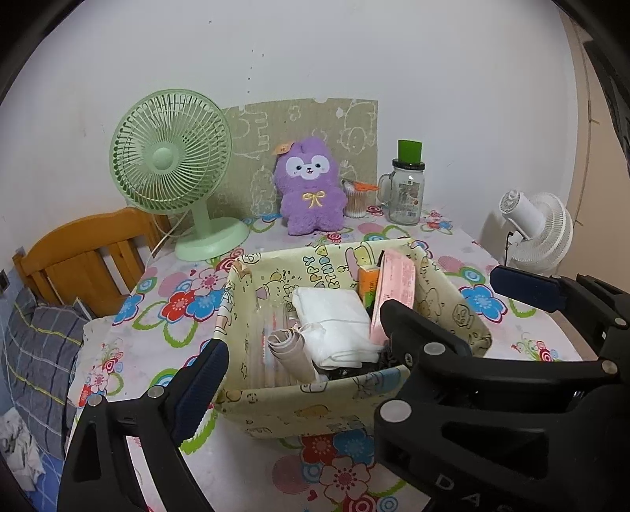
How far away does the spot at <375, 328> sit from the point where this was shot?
around 20.7 centimetres
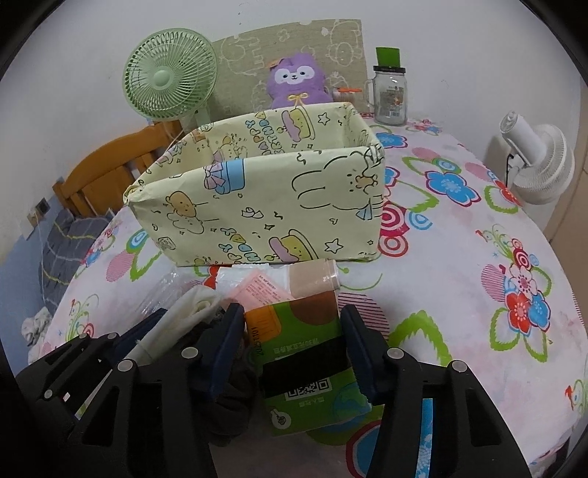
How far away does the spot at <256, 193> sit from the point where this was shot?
around 13.6 centimetres
